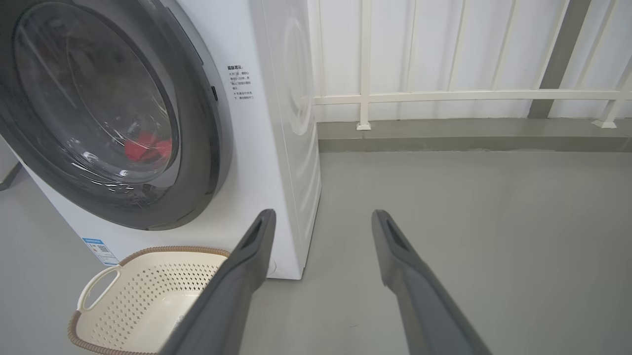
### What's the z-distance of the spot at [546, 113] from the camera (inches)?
Around 44.8 in.

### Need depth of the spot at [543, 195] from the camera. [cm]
Around 80.8 cm.

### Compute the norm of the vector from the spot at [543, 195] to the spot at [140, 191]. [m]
That's roughly 1.181 m.

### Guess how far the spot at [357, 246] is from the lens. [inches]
The spot at [357, 246] sits about 28.3 in away.

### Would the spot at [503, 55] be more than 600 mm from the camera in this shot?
Yep.

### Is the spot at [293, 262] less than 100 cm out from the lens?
Yep.

